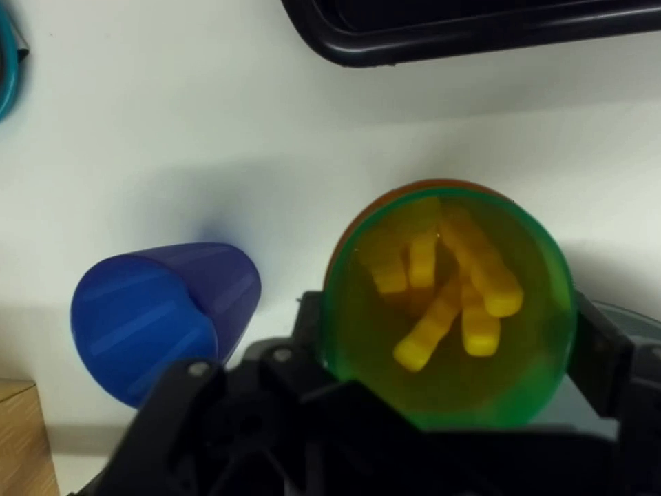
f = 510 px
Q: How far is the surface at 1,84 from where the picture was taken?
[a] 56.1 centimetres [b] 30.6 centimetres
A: b
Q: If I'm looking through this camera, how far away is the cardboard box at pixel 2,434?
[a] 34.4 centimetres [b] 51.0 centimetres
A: a
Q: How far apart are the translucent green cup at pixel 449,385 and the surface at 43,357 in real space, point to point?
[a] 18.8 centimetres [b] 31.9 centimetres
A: b
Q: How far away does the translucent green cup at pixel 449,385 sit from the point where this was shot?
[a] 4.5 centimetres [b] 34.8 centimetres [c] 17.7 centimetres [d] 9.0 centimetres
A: c
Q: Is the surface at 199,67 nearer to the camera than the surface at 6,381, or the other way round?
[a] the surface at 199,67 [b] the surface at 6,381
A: a
